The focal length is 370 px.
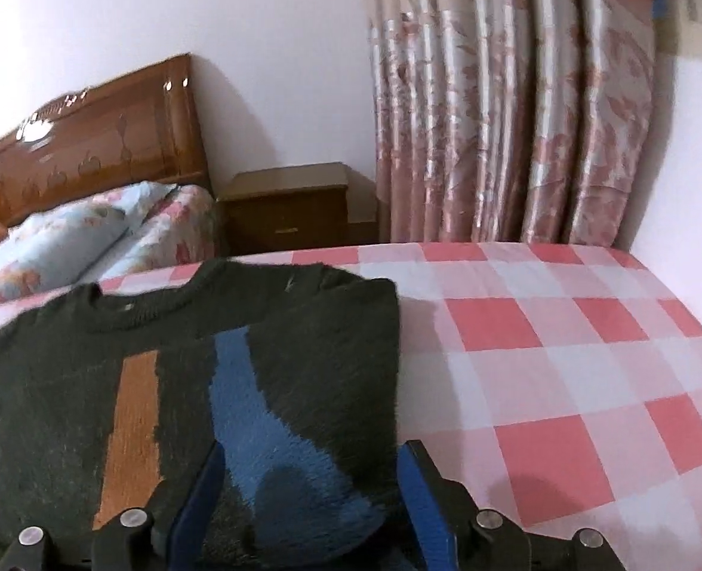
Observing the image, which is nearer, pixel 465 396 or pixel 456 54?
pixel 465 396

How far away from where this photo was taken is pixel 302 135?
1479mm

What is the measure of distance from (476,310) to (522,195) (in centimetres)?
21.7

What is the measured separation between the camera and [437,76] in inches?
26.96

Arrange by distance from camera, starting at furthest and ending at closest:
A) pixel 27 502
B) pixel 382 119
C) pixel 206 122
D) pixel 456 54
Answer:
pixel 206 122 > pixel 382 119 > pixel 456 54 > pixel 27 502

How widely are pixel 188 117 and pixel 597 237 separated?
148.4cm

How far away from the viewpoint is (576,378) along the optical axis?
0.617 ft

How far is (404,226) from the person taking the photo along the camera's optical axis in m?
1.19

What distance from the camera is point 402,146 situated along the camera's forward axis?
1.09 metres

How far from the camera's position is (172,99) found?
1.25 metres

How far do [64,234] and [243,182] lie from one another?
29.69 inches

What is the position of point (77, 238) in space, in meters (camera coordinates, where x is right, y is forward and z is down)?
(-0.732, 0.798, -0.164)

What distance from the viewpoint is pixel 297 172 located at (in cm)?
145.4

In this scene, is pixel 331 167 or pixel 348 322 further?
pixel 331 167

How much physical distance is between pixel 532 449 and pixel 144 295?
290mm

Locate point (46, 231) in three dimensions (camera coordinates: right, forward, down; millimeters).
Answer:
(-833, 763, -198)

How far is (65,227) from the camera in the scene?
786 mm

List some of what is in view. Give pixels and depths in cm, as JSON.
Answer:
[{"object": "pink checked bed cover", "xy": [582, 387], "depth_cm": 18.2}, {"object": "dark knitted sweater", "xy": [33, 411], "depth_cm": 15.7}, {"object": "wooden headboard", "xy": [92, 154], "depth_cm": 128.0}, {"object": "wooden nightstand", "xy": [289, 208], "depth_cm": 128.8}]
